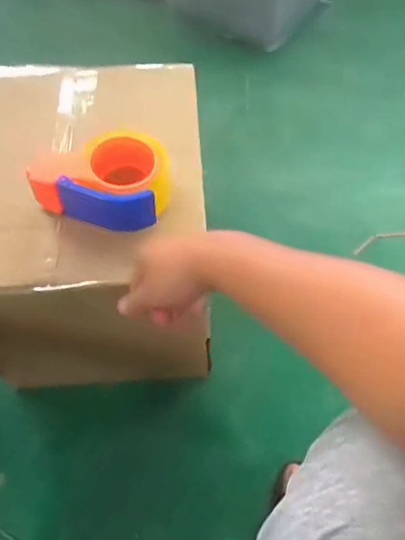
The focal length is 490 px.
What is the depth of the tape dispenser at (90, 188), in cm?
55.4
